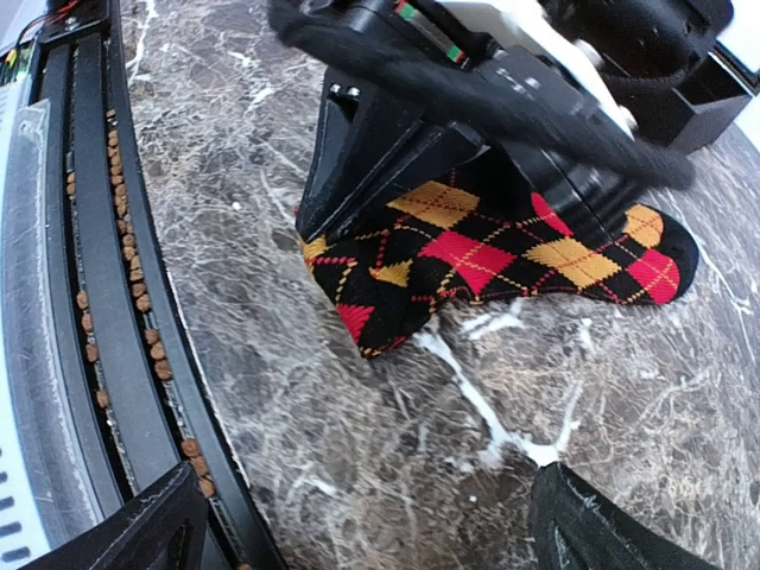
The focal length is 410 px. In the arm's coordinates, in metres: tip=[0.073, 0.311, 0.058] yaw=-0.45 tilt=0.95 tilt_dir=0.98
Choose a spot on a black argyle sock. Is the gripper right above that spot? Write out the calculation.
Black argyle sock: at (511, 254)
Going straight down, the gripper lands at: (346, 490)
Offset right in the picture ~ 0.077 m
Offset up in the picture ~ 0.104 m
Picture right, in the arm's axes = (cos(yaw), sin(yaw)) = (cos(-0.45), sin(-0.45)) = (0.900, -0.435)
Picture up, in the arm's axes = (-sin(yaw), cos(yaw)) = (0.435, 0.900)
Move = offset right * picture right + offset up * picture up = 0.077 * (0.900, -0.435) + 0.104 * (0.435, 0.900) = (0.115, 0.060) m
Goal = tip + move = (0.073, 0.311) + (0.115, 0.060) = (0.188, 0.371) m
Distance to move = sqrt(0.115**2 + 0.060**2) = 0.130 m
Lined up (within 0.02 m)? 0.130 >= 0.02, so no
